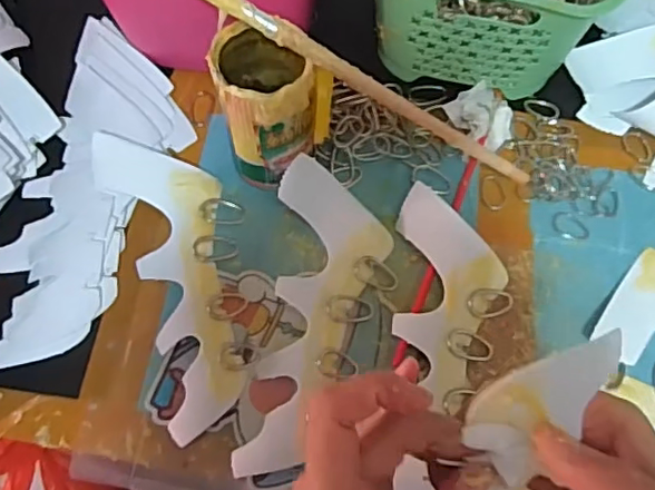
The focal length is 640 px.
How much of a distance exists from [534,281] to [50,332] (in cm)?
35.1

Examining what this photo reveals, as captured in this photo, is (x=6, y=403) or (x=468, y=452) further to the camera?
(x=6, y=403)

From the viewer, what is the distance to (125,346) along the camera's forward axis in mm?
453

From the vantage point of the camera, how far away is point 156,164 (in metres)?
0.504

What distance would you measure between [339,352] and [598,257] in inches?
8.34

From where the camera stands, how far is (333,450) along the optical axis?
0.752 feet

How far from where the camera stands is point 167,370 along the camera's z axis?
44.4 centimetres

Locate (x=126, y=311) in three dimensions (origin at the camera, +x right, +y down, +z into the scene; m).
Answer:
(-0.146, 0.048, 0.464)

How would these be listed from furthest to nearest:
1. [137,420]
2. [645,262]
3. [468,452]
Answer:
[645,262] → [137,420] → [468,452]

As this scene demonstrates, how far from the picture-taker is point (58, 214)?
485mm

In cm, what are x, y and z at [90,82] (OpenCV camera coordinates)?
(-19.3, -13.2, 52.1)

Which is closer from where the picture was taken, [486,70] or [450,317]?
[450,317]

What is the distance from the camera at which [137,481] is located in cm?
41.4

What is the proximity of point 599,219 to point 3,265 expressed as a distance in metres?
0.453

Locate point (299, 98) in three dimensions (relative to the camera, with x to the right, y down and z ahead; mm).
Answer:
(-18, -93, 406)

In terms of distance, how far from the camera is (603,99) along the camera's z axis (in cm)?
53.2

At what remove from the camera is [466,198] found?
0.498 m

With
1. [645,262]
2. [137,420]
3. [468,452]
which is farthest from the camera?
[645,262]

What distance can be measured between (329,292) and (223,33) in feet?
0.625

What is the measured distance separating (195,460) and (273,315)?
11.1 centimetres

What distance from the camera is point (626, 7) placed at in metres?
0.536

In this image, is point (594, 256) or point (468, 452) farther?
point (594, 256)

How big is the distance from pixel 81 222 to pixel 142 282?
64 millimetres
